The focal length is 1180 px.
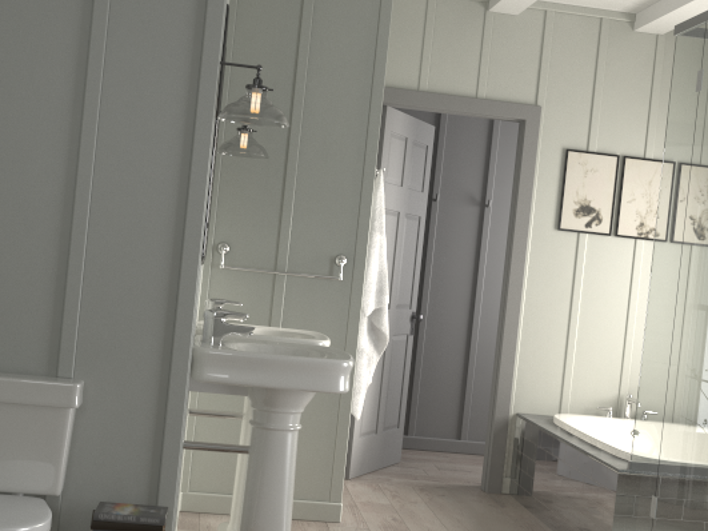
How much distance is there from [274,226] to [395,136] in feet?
5.01

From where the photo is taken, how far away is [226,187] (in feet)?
17.8

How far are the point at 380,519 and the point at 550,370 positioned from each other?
1547 millimetres

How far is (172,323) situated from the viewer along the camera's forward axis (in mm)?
3648

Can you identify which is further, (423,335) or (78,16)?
(423,335)

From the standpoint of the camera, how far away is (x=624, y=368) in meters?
6.71

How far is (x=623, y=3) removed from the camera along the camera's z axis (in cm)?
646

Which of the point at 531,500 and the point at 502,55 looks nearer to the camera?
the point at 531,500

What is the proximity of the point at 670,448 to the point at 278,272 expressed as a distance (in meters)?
1.91

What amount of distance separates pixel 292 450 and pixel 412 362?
3.88 m

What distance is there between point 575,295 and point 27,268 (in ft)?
12.5

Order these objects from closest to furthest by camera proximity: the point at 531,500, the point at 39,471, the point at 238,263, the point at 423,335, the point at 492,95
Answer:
the point at 39,471
the point at 238,263
the point at 531,500
the point at 492,95
the point at 423,335

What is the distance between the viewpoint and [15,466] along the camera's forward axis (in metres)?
3.49

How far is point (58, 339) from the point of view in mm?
3609

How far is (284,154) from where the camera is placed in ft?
17.9

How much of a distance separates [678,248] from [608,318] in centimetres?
202

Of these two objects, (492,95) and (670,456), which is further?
(492,95)

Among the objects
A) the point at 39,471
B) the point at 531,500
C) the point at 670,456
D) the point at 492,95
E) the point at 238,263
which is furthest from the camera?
the point at 492,95

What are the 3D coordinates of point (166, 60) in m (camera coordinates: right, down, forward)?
(-0.57, -0.63, 3.63)

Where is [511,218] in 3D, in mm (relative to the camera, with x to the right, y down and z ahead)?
(892, -268, 6662)

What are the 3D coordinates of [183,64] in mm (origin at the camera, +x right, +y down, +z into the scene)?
(-522, -616, 3638)

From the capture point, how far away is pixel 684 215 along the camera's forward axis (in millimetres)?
4688

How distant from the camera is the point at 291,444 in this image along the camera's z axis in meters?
4.06
